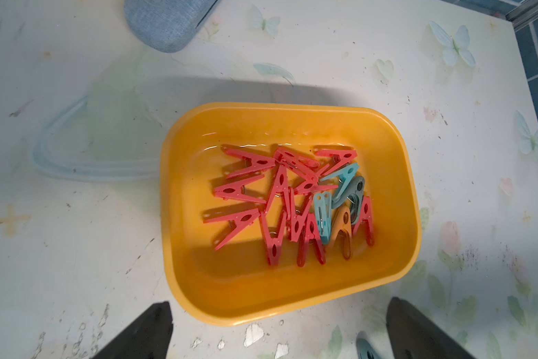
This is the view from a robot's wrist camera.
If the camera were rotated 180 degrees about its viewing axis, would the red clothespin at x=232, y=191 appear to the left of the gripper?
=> no
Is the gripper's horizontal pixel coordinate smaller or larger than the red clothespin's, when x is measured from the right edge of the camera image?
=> smaller
